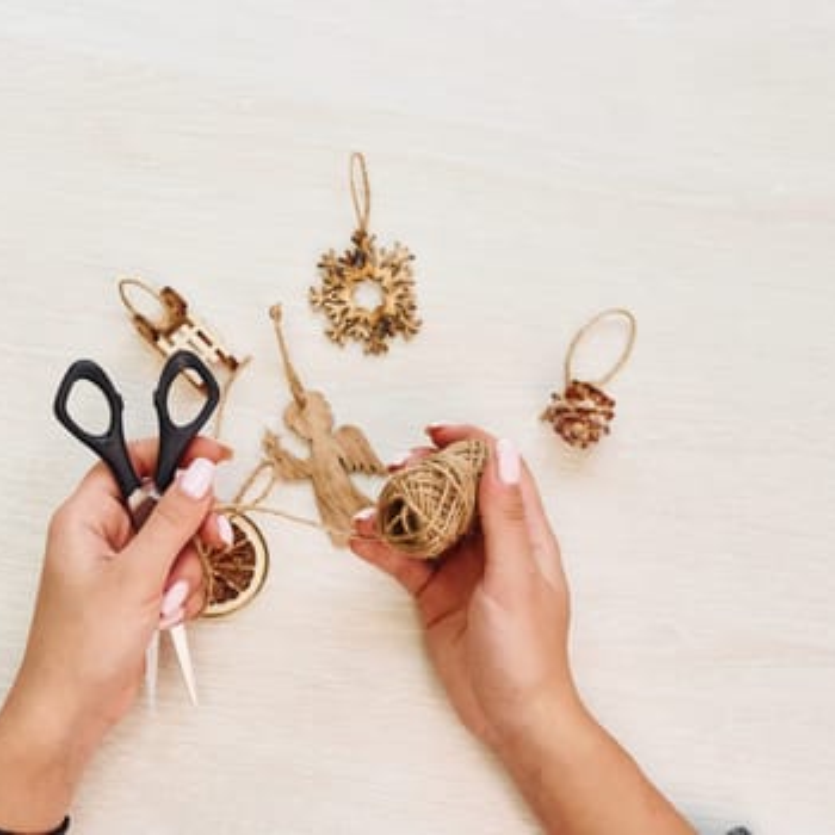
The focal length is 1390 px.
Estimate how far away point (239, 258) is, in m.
0.761
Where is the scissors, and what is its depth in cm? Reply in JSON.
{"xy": [163, 461], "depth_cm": 68.3}
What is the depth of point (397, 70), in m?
0.775
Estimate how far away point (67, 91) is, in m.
0.771
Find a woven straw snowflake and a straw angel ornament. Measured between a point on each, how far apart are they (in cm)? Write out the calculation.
Woven straw snowflake: pixel (359, 275), depth ≈ 75.3 cm
Straw angel ornament: pixel (320, 452), depth ≈ 73.5 cm
Offset in the image plane ≈ 9.7 cm
Depth offset = 75.3 − 73.5 = 1.8 cm
Distance = √(offset in the image plane² + depth offset²) = √(9.7² + 1.8²) = 9.9 cm
